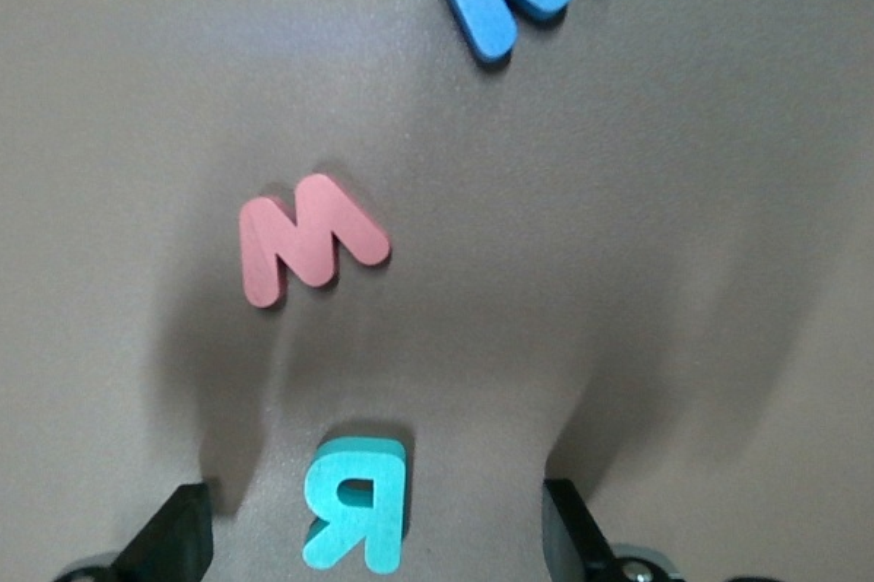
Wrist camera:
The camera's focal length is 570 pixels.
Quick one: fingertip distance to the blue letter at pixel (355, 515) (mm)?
23

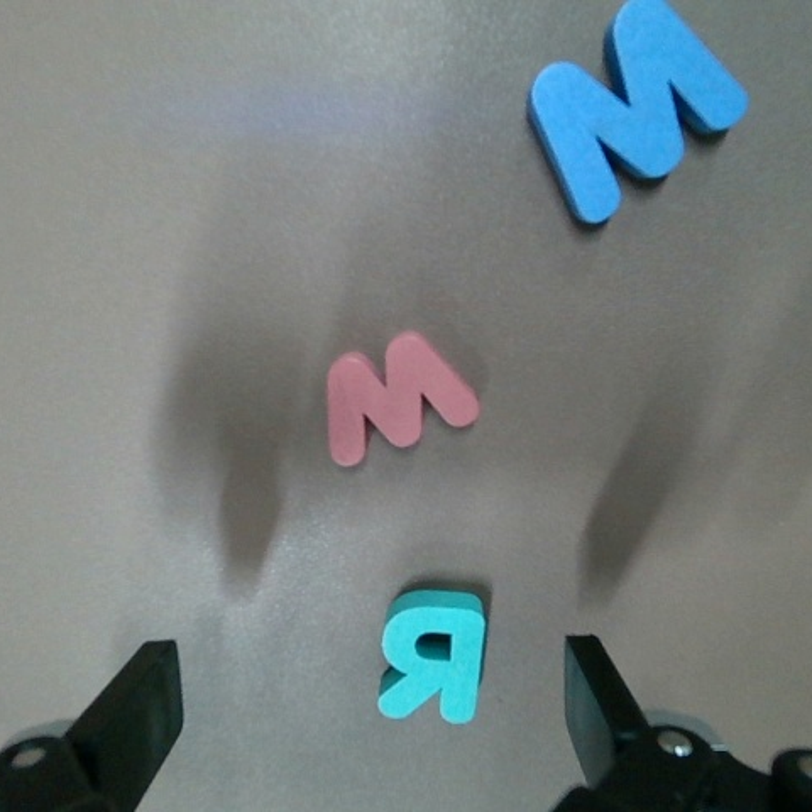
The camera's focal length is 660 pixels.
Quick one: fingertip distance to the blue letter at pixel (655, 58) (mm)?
146

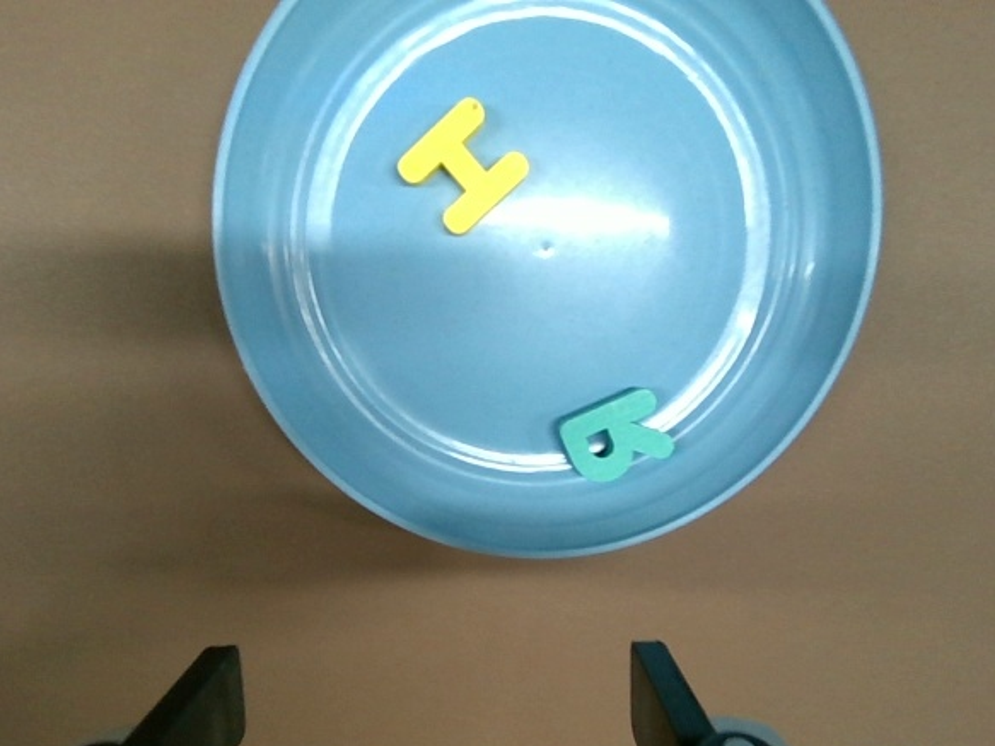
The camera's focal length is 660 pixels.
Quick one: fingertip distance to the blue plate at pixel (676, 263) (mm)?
142

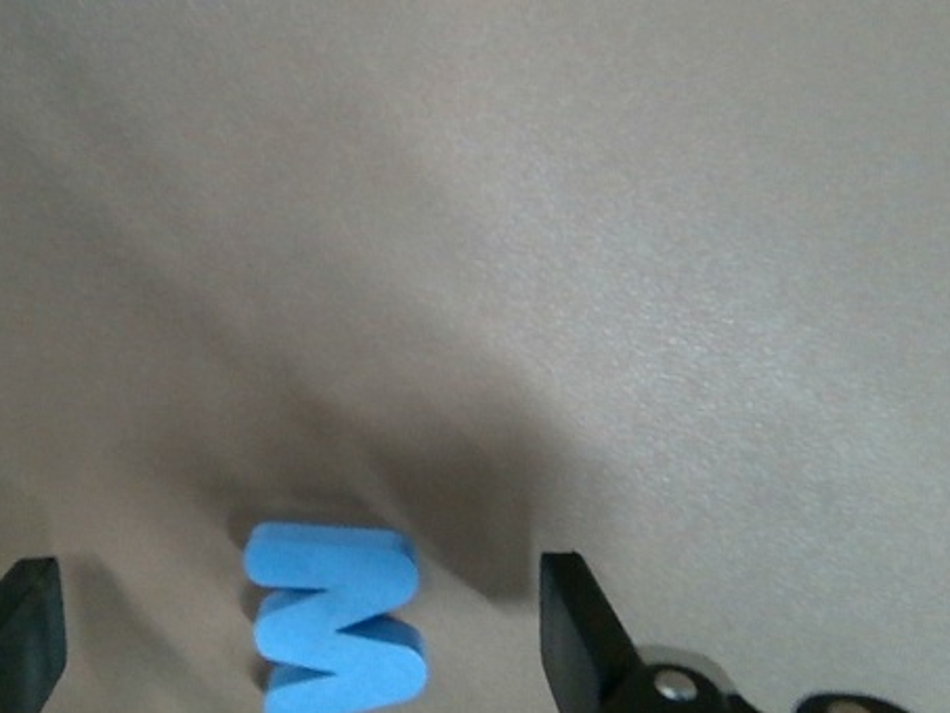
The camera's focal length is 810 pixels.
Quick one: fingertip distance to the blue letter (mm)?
21

